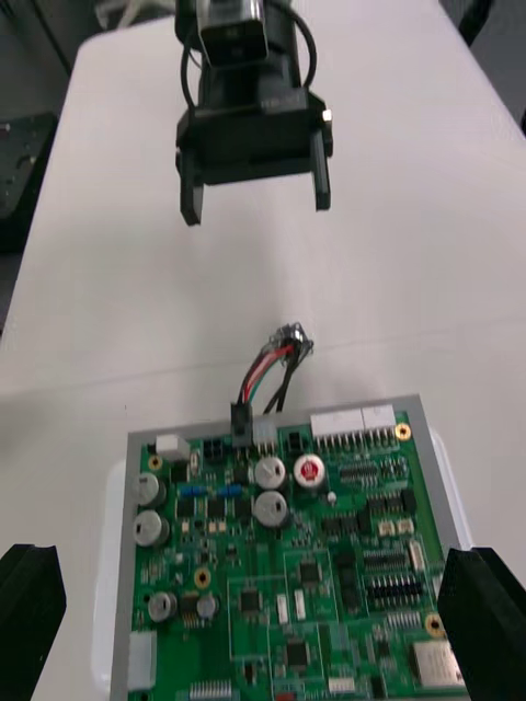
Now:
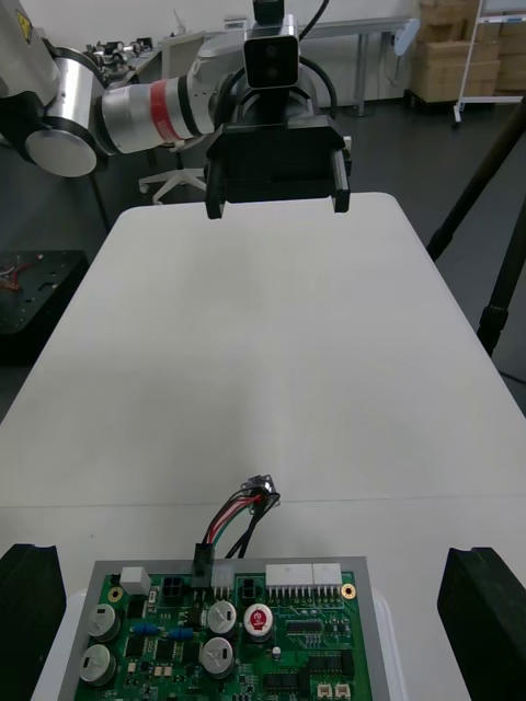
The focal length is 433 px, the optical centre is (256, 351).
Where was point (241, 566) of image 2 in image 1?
[283, 420]
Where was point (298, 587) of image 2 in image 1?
[348, 434]
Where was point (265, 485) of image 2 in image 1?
[295, 334]
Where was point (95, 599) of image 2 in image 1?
[136, 469]
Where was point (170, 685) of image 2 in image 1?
[227, 538]
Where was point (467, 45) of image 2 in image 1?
out of view
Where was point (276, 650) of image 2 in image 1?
[331, 496]
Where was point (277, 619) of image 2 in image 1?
[329, 467]
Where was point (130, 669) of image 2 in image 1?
[184, 529]
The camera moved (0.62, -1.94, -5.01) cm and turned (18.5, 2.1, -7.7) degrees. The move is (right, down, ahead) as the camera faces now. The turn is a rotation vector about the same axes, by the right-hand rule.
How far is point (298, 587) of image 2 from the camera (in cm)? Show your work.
Match in image 1: (348, 434)
Lens distortion: small
Corrected for the turn = (348, 434) rotated by (-18.5, -2.1, 7.7) degrees = (319, 606)
Shift in x = 319 − 298 = 21 px
Pixels from centre = 319 − 256 = 63 px
Depth = (focal length × move right − pixels from centre × move ahead) ÷ shift = (433 × 0.62 − 63 × (-5.01)) ÷ 21 = (268.46 − (-315.63)) ÷ 21 = 584.09 ÷ 21 = 27.8 cm
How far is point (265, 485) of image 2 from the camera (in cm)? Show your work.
Match in image 1: (295, 334)
Lens distortion: small
Corrected for the turn = (295, 334) rotated by (-18.5, -2.1, 7.7) degrees = (273, 481)
Shift in x = 273 − 265 = 8 px, too small to triangulate
Estimated depth ≈ 41.9 cm
